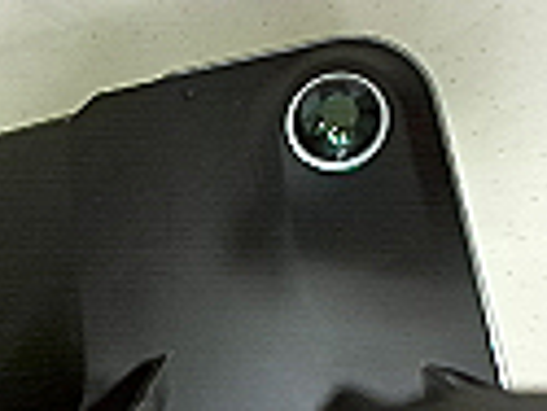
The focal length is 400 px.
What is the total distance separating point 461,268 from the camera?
0.686ft

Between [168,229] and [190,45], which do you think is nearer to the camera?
[168,229]

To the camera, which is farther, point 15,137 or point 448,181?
point 15,137

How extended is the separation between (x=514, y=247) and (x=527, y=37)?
23.1 centimetres

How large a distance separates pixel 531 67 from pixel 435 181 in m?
0.342

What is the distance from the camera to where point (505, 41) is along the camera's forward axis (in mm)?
460

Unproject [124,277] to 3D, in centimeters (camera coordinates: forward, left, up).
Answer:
(23.3, 9.1, -4.4)

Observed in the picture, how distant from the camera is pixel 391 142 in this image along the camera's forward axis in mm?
216

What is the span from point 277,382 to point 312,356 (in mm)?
24

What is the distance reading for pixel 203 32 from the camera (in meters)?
0.516

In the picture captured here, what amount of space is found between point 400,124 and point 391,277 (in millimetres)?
81

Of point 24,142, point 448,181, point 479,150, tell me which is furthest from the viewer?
point 479,150

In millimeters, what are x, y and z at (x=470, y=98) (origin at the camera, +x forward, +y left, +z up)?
(465, -220, 121)

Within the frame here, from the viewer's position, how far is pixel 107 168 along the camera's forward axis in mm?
242

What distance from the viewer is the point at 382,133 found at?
0.210 metres

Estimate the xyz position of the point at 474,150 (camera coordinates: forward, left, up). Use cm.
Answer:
(46.4, -22.4, 6.1)

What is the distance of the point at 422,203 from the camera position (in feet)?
0.698

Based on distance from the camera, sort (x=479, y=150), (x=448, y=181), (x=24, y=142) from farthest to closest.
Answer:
(x=479, y=150) > (x=24, y=142) > (x=448, y=181)

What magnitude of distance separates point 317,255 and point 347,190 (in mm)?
39

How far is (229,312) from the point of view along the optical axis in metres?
0.223

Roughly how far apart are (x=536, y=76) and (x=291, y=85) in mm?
369

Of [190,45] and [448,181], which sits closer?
[448,181]

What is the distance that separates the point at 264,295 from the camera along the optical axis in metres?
0.221
